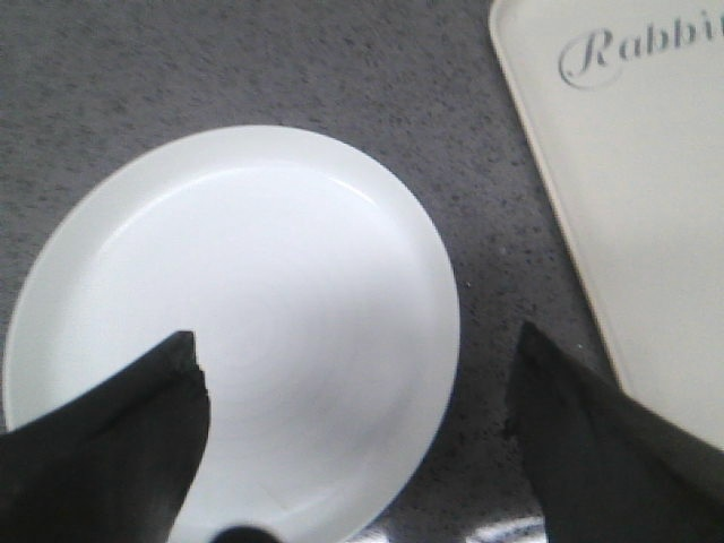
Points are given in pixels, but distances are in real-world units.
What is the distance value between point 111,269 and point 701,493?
248mm

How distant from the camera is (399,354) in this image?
232 millimetres

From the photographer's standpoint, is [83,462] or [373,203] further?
[373,203]

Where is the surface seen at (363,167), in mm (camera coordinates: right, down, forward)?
(0, -35, 246)

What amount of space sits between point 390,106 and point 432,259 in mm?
89

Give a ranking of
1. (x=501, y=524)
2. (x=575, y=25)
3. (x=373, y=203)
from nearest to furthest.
1. (x=501, y=524)
2. (x=373, y=203)
3. (x=575, y=25)

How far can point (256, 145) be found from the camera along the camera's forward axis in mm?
259

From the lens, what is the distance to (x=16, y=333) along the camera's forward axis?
0.773 ft

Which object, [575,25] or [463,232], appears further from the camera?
[575,25]

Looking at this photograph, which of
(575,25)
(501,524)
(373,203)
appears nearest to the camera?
(501,524)

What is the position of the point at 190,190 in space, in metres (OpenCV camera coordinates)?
(-0.082, -0.027, 0.265)

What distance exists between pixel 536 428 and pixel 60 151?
275 mm

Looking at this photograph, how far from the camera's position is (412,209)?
23.6cm

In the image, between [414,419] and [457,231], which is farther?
[457,231]

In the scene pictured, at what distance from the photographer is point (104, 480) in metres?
0.077

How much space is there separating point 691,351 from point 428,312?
0.103 meters

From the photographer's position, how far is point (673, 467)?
0.068 meters

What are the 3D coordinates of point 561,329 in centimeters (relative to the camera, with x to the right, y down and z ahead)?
(8.2, 3.4, 22.9)

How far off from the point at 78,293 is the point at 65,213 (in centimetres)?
4.9

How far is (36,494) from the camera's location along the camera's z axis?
0.064 m

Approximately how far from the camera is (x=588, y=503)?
8.5 cm

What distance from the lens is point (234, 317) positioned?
24.6 cm

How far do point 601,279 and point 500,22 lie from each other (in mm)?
137
